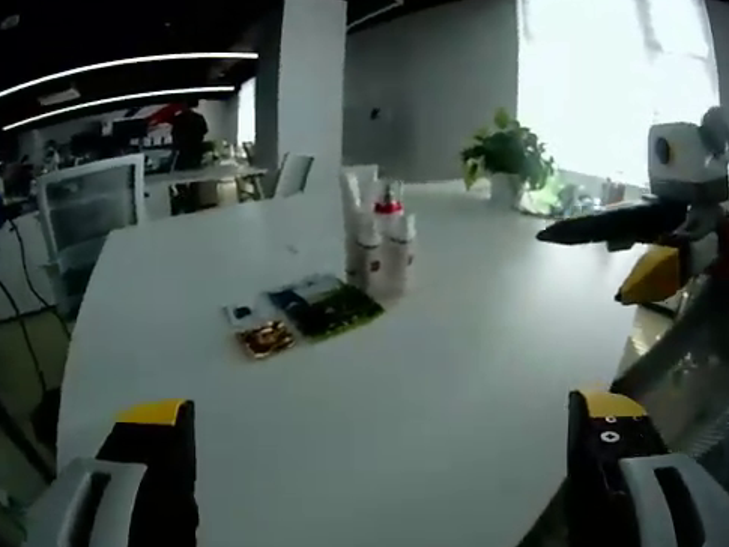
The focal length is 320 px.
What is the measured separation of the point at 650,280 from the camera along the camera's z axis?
113mm

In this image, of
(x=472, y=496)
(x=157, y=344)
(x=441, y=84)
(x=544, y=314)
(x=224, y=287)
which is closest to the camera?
(x=472, y=496)

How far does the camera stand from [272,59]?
7.937 feet

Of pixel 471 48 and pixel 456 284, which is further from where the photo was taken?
pixel 471 48

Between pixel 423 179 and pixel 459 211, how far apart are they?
2.223 meters

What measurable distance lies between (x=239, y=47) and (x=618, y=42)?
15.717 feet

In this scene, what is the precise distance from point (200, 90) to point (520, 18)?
485.1 centimetres

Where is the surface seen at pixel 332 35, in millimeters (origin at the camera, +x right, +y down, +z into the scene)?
(-351, -2329, 2495)

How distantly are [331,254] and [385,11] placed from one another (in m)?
3.629

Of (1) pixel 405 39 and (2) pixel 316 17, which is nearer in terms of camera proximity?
(2) pixel 316 17

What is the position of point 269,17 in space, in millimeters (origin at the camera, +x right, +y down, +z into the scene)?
(-999, -2515, 2312)

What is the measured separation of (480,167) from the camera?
1152 millimetres

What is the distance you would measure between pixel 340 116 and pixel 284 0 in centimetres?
135.8

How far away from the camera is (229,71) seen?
4340 millimetres

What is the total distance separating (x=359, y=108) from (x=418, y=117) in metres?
0.911

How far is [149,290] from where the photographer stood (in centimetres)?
45.8

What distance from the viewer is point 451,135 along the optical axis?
8.906ft

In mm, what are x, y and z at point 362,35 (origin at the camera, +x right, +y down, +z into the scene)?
(-65, -2922, 3138)

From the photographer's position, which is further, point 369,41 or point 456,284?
point 369,41

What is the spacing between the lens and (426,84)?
2.734 metres

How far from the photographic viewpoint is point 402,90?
2.972 metres

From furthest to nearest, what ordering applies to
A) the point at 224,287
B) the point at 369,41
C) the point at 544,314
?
the point at 369,41
the point at 224,287
the point at 544,314

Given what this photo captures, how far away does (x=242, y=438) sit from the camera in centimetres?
23.0
